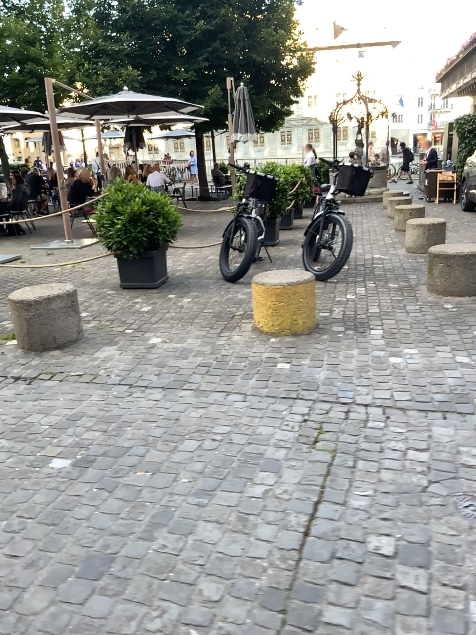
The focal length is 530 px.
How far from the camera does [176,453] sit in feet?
8.08

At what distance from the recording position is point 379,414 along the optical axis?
109 inches

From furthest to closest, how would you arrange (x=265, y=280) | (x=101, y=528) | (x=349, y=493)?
(x=265, y=280) → (x=349, y=493) → (x=101, y=528)

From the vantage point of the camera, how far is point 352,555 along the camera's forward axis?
1.75 m

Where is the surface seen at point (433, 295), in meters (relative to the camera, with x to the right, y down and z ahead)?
(1.79, -0.14, 4.80)

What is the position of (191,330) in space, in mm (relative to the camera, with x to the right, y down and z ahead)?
(-373, 157, 4289)

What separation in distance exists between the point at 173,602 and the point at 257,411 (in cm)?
133

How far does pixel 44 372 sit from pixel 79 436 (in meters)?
1.10

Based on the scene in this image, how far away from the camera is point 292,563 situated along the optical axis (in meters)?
1.74

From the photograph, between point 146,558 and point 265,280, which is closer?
point 146,558

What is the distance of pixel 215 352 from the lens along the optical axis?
377 centimetres

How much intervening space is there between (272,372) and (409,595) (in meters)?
1.88

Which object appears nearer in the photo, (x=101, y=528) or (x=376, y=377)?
(x=101, y=528)

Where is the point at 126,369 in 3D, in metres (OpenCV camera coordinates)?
(-0.74, 0.40, 3.55)

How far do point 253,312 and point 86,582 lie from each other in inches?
101

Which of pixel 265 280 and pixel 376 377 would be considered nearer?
pixel 376 377

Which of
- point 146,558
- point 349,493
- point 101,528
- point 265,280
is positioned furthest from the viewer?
point 265,280

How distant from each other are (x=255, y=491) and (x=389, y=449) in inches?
27.0

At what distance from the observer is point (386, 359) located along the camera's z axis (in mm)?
3490

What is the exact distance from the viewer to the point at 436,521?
6.28 ft

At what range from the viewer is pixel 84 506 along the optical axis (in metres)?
2.09

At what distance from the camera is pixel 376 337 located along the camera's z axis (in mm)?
3895

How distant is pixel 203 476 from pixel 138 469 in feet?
0.98
